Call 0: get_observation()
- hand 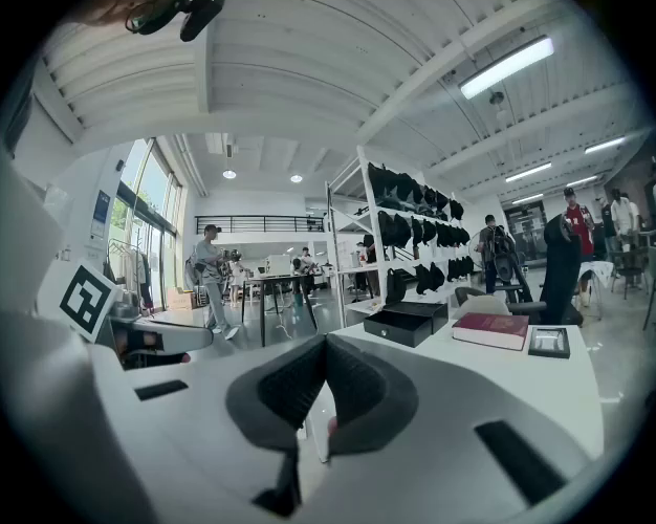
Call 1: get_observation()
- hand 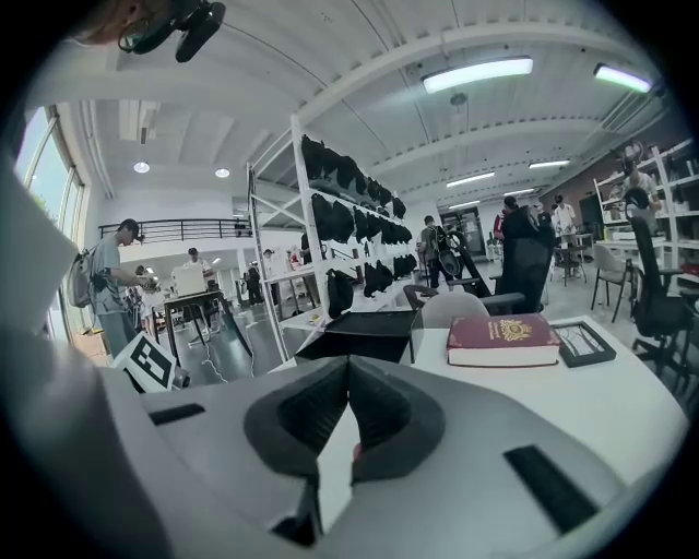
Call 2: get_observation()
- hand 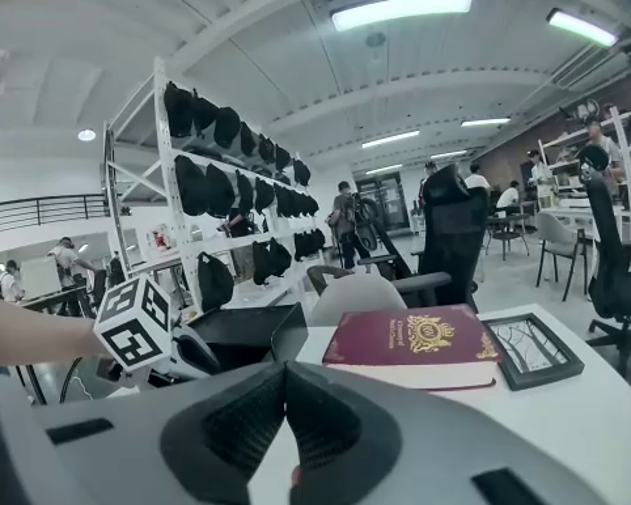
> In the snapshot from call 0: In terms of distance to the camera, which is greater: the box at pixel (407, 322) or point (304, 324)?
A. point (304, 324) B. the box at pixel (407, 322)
A
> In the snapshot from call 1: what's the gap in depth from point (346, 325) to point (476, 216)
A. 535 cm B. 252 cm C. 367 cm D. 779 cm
C
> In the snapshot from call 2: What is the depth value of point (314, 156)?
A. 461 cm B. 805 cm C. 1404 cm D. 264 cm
A
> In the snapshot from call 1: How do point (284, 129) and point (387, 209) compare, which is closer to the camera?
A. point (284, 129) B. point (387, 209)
A
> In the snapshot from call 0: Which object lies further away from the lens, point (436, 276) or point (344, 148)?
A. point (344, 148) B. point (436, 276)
A
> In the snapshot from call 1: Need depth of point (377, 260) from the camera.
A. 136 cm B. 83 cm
A
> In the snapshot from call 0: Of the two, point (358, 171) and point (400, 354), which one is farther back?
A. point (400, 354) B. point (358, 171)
B
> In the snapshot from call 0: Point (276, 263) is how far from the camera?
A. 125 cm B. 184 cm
B
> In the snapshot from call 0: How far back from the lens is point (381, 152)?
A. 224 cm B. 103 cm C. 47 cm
A
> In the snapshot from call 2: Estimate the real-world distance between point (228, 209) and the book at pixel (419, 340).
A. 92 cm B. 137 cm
A
